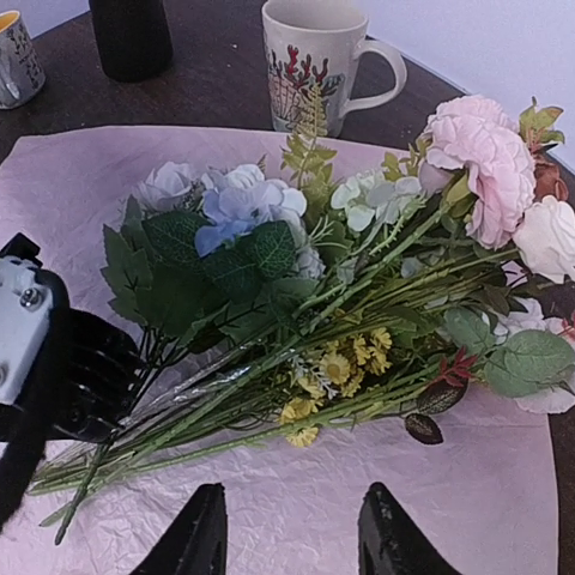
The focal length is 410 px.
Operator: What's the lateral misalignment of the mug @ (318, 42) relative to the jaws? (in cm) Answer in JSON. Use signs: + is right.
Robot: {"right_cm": 2.4}
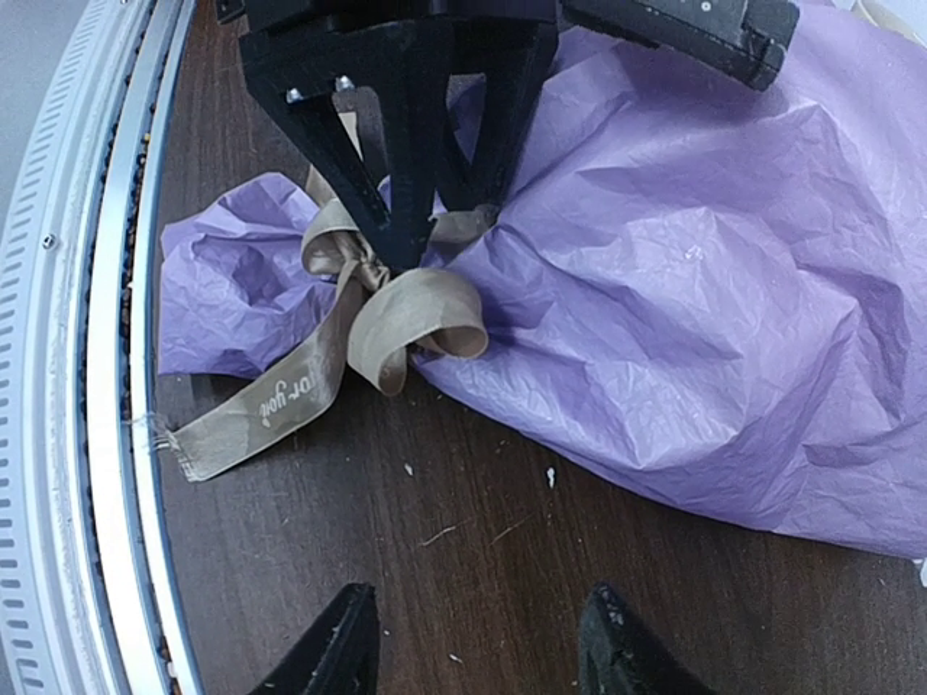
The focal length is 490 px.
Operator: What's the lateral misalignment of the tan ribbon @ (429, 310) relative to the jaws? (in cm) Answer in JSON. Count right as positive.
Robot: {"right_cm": -1.4}
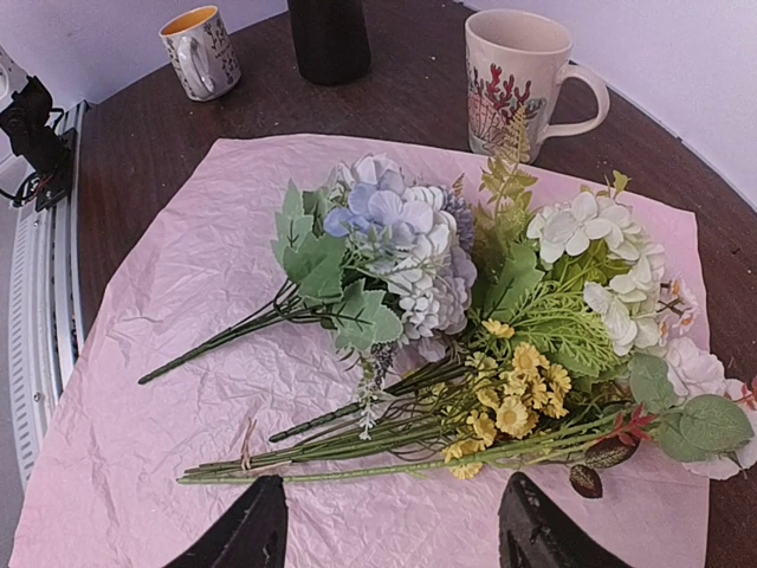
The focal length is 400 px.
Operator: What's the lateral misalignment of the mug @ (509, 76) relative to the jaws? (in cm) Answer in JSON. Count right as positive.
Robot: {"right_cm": 9.6}
